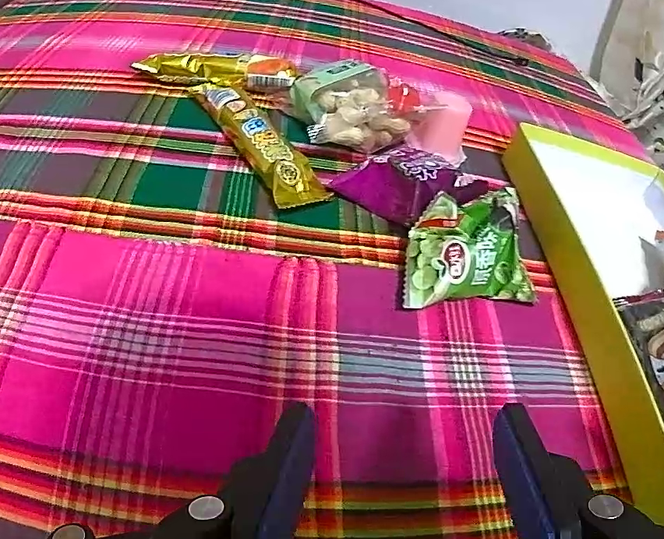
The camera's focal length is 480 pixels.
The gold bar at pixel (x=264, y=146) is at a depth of 0.245 m.
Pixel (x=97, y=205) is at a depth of 0.224 m.
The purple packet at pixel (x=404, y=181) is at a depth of 0.229 m.
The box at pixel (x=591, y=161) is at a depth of 0.326 m.
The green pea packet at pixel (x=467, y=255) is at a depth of 0.207 m.
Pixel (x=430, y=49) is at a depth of 0.472 m.
